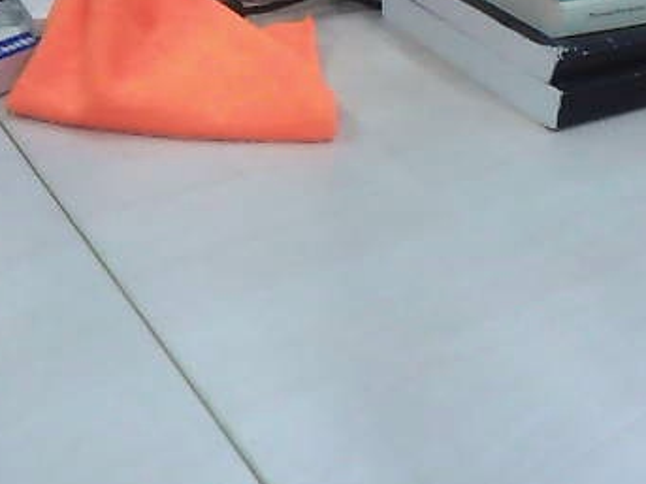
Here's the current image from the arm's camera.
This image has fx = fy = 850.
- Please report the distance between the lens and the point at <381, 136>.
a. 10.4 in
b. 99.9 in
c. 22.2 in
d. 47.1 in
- c. 22.2 in
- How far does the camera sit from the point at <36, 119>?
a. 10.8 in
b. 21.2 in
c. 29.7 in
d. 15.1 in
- b. 21.2 in
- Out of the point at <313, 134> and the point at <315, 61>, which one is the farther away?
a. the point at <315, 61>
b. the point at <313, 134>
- a. the point at <315, 61>
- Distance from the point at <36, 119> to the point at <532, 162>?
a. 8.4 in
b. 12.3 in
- b. 12.3 in
